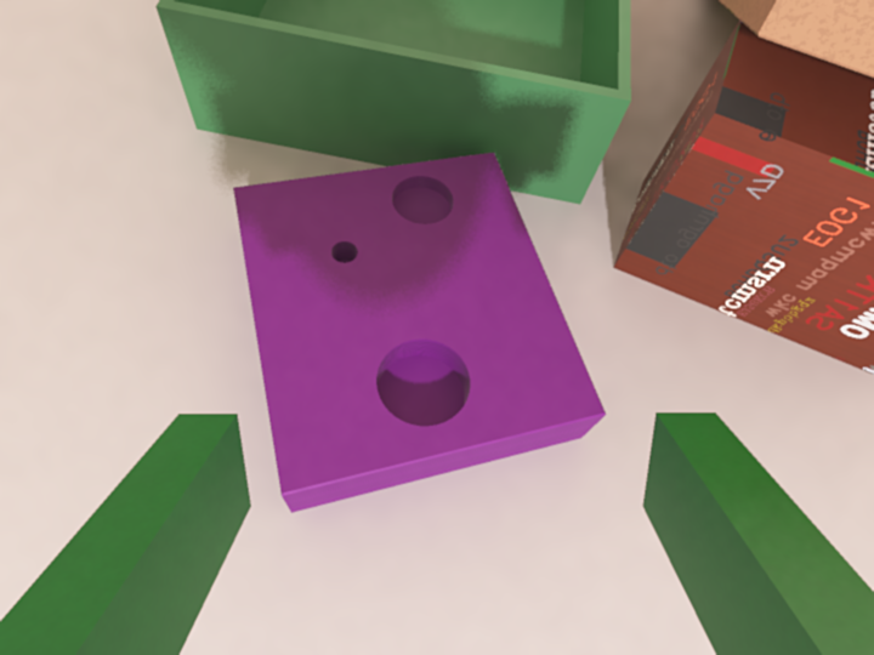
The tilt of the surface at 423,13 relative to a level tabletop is 0°.
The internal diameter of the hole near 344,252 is 0.3 inches.
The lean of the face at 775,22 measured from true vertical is 25°.
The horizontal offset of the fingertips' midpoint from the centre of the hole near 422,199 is 4.2 inches.
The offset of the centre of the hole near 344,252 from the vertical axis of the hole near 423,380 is 2.0 inches.
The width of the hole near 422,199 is 0.8 inches.
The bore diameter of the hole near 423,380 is 1.1 inches.
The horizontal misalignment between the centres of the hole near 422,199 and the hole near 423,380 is 2.6 inches.
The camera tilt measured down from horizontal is 61°.
